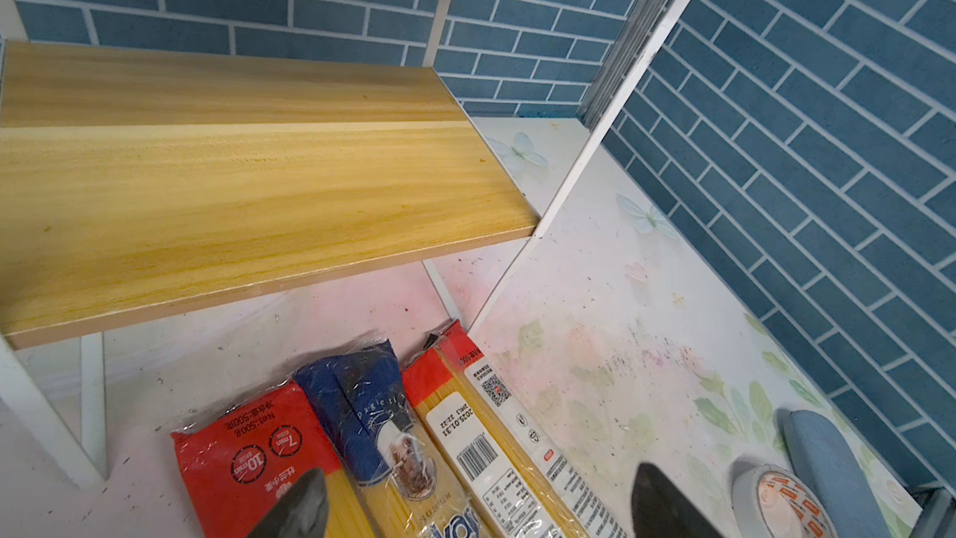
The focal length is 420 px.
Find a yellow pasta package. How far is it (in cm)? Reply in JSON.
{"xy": [556, 524], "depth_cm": 31.0}
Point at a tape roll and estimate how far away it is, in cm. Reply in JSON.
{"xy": [789, 532], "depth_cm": 38.7}
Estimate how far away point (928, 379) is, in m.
0.514
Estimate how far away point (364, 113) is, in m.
0.320
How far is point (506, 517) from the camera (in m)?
0.303
